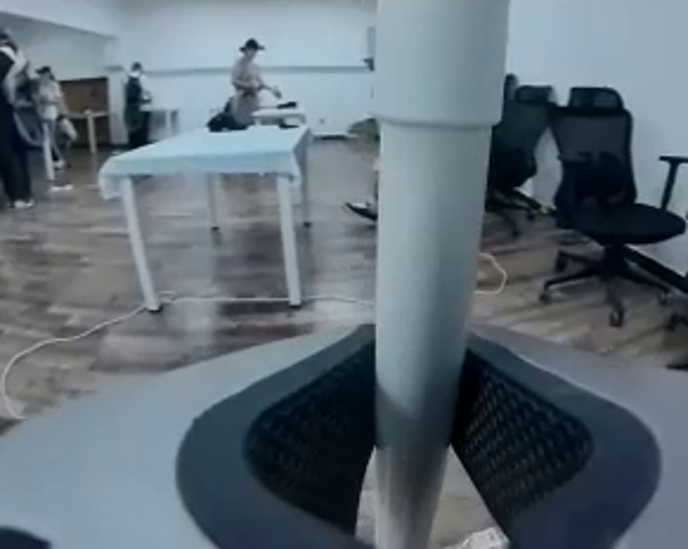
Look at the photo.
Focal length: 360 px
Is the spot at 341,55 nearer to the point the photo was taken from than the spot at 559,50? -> nope
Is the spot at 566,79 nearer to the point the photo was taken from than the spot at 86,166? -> yep
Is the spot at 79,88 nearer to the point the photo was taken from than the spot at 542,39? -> nope
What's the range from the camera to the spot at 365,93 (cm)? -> Roughly 572 centimetres from the viewpoint.
